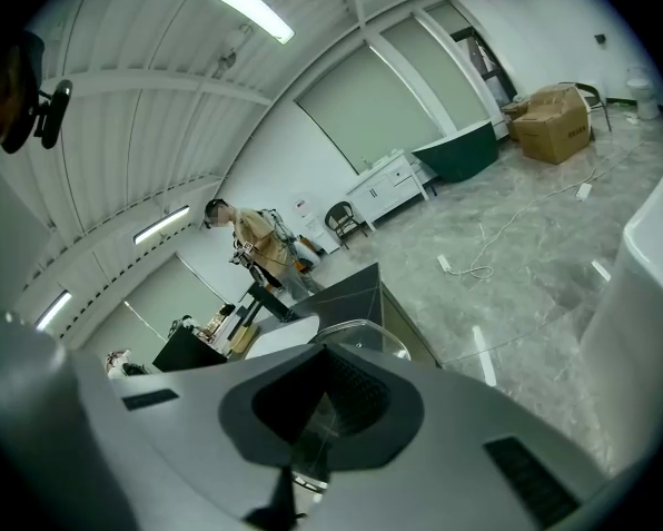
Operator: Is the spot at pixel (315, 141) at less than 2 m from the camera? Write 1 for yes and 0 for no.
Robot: 0
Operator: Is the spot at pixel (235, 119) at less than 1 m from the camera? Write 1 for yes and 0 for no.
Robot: 0
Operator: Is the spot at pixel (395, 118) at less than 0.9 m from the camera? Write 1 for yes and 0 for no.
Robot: 0
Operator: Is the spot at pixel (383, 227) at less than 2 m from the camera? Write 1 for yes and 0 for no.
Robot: 0
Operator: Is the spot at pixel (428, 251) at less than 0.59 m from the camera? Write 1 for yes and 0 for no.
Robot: 0
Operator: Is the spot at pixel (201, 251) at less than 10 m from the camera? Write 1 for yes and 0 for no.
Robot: 1
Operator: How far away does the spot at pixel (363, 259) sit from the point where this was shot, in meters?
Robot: ~2.21 m.
